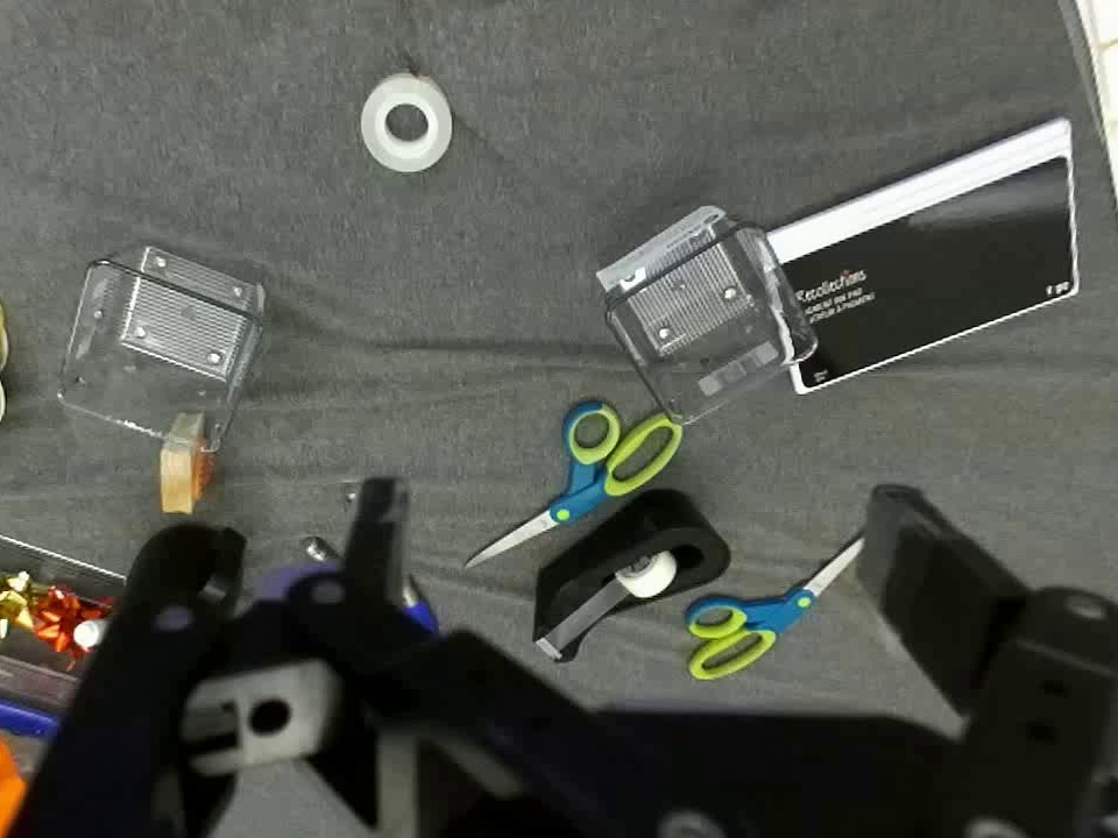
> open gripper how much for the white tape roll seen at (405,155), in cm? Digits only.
5.4
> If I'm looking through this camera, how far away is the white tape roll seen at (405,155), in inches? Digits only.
20.5
